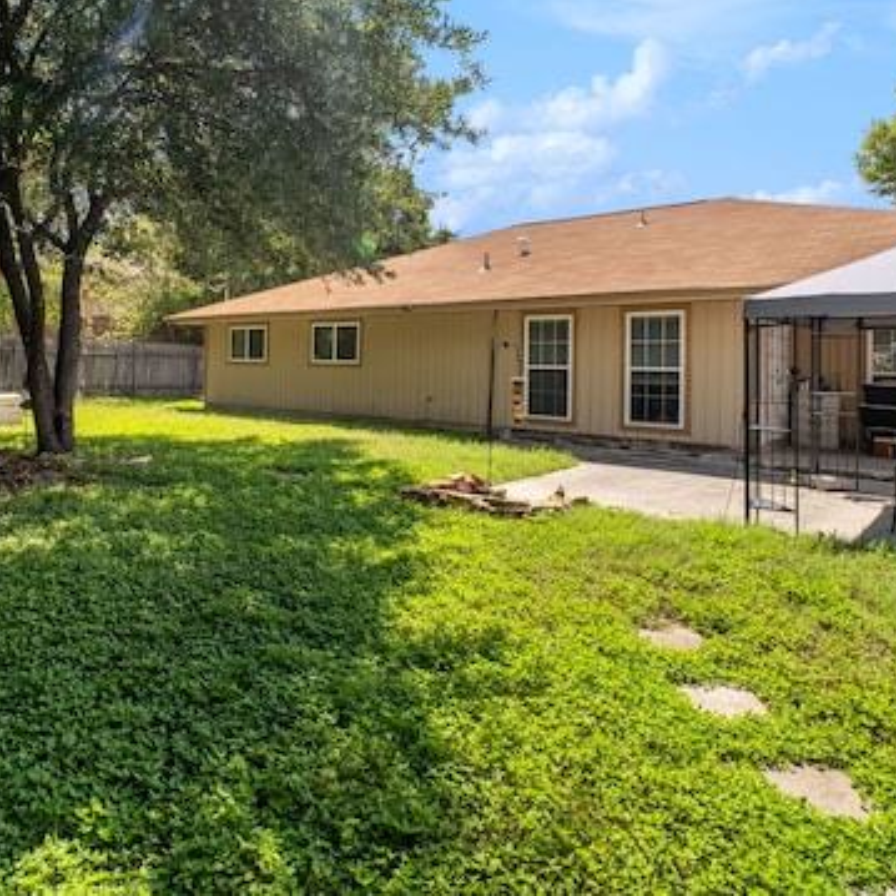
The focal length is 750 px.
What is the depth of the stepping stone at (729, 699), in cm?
326.4
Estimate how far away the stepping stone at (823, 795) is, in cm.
262.1
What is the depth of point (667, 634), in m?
3.957
